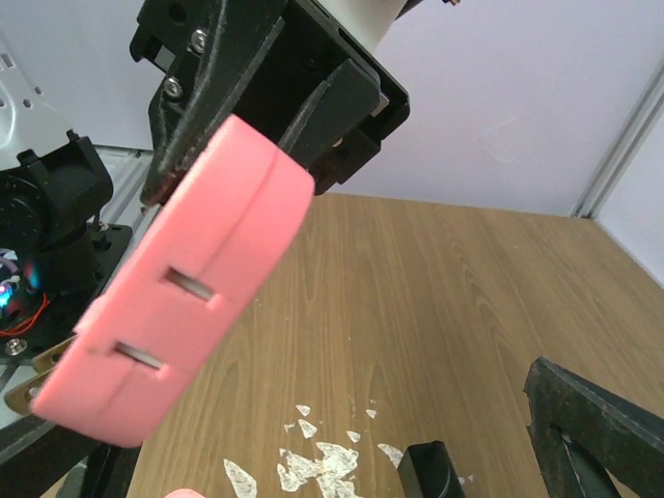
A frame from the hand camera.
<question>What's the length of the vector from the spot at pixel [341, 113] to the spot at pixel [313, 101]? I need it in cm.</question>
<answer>1.0 centimeters</answer>
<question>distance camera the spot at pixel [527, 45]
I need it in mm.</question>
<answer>575 millimeters</answer>
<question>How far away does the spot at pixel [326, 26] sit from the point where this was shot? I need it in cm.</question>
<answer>14.0 centimeters</answer>
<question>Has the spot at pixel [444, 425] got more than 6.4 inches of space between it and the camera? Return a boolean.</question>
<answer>true</answer>
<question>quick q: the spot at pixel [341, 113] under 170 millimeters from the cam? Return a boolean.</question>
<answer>true</answer>
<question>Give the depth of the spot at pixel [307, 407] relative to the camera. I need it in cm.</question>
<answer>34.5 centimeters</answer>
